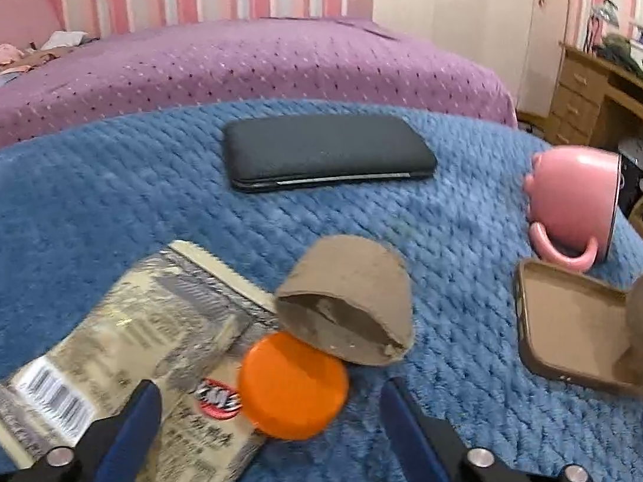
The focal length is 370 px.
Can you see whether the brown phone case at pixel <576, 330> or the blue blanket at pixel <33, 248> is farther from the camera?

blue blanket

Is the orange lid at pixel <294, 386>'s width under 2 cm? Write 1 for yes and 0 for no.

0

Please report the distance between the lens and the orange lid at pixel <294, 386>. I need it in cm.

12.1

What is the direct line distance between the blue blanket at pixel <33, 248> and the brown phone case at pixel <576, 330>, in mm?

322

